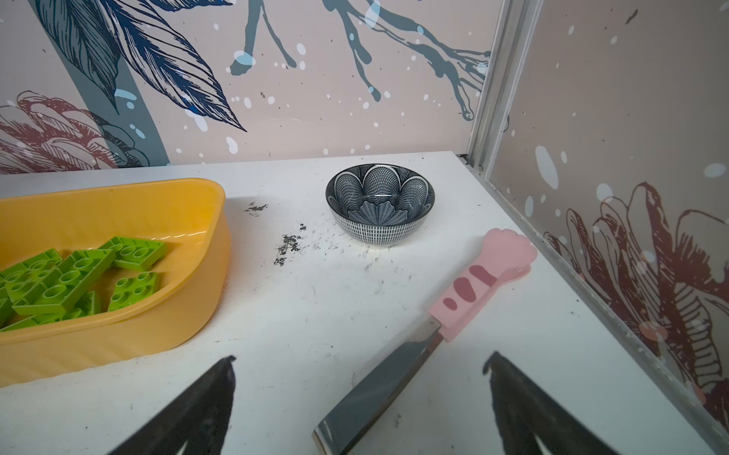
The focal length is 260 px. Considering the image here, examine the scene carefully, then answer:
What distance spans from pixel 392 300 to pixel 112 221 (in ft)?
1.003

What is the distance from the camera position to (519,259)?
22.6 centimetres

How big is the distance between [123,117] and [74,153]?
0.112 metres

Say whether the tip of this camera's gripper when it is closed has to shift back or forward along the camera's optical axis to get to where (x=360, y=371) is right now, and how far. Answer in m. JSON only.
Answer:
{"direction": "forward", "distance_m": 0.096}

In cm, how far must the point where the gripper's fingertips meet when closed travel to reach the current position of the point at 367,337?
12.2

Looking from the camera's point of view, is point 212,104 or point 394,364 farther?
point 212,104

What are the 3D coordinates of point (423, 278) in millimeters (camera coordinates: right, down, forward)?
(60, 52, 256)

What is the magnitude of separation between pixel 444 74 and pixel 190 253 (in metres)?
0.446

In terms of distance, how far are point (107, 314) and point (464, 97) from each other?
51.8 cm

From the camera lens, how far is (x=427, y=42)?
405mm

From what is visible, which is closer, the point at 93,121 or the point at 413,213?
the point at 413,213

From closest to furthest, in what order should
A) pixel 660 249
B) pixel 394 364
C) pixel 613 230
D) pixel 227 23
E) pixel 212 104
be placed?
1. pixel 394 364
2. pixel 660 249
3. pixel 613 230
4. pixel 227 23
5. pixel 212 104

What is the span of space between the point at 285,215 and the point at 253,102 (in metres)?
0.215

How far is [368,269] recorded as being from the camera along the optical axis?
0.871 ft

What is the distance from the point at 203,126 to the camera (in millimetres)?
432

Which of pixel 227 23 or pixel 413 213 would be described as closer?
pixel 413 213

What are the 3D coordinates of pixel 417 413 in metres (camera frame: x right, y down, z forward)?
(0.035, 0.118, 0.170)

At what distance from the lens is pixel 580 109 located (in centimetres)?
29.6

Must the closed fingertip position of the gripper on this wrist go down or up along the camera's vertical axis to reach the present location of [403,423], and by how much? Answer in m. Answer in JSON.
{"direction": "down", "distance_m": 0.071}

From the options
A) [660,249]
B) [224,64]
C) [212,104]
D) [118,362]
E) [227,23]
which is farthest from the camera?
[212,104]

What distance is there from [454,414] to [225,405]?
14.8cm

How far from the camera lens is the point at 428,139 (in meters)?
0.484

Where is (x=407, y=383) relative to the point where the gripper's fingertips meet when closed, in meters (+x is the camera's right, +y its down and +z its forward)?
(0.033, 0.056, 0.088)

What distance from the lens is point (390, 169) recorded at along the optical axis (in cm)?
30.9

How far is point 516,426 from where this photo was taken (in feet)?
0.262

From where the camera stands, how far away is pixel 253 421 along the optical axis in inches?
6.62

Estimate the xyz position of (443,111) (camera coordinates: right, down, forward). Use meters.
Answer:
(0.144, -0.189, 0.462)
